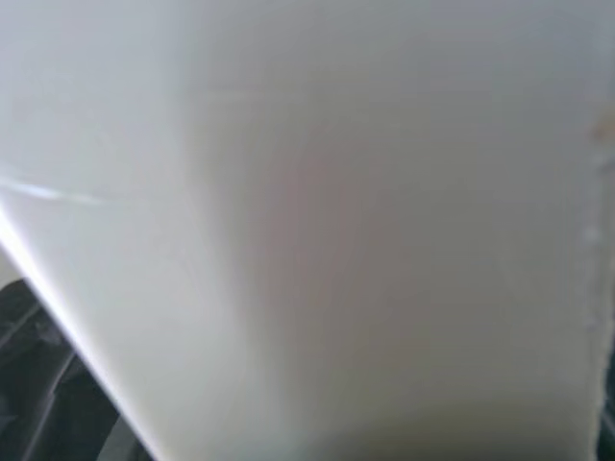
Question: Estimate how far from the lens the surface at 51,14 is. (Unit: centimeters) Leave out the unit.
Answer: 9.9

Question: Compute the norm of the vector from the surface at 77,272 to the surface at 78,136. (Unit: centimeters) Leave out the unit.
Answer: 4.3

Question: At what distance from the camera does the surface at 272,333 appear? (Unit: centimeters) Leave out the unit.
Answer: 12.5

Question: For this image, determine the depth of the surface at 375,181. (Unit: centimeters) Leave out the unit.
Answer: 10.7

